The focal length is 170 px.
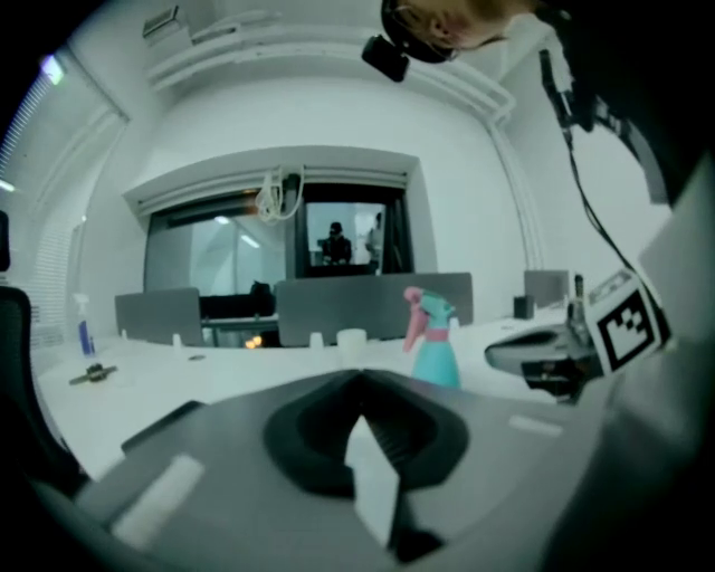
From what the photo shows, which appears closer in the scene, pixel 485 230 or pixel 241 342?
pixel 485 230

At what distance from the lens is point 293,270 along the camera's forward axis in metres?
0.91

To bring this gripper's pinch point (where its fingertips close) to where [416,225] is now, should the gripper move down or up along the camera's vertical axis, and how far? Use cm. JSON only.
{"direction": "up", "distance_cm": 44.7}

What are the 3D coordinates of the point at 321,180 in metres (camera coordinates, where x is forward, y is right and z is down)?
(0.933, -0.238, -0.663)

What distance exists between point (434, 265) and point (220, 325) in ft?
5.64

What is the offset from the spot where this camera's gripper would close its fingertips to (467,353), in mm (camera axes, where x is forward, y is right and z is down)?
(294, 294, 134)

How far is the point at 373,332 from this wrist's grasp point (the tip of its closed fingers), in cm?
49.3

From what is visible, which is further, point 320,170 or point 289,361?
point 320,170

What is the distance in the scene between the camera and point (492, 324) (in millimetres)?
643

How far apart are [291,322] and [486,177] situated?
1672mm

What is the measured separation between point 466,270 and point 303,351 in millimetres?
939

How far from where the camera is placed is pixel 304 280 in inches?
21.95

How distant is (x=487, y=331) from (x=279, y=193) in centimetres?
127.1

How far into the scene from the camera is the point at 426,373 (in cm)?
19.4

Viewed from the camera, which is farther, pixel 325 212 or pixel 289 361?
pixel 325 212

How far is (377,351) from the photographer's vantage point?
1.697 ft

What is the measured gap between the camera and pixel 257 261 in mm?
1169

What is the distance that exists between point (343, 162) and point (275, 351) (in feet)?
3.51

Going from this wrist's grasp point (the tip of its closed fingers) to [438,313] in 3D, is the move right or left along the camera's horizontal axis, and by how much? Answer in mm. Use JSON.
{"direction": "right", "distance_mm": 93}

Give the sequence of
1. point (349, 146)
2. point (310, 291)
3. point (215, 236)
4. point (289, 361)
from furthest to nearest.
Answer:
point (215, 236)
point (349, 146)
point (310, 291)
point (289, 361)

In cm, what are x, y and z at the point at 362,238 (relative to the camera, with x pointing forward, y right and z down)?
(131.6, 2.5, -38.5)

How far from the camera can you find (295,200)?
36.63 inches

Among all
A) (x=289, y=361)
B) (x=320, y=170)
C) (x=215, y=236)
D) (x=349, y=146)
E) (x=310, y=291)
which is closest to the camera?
(x=289, y=361)

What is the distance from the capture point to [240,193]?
1.03m

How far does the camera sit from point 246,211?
113.8 centimetres

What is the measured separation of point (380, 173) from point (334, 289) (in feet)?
2.93

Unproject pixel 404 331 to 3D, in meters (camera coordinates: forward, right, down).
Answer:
(0.603, 0.170, 0.167)
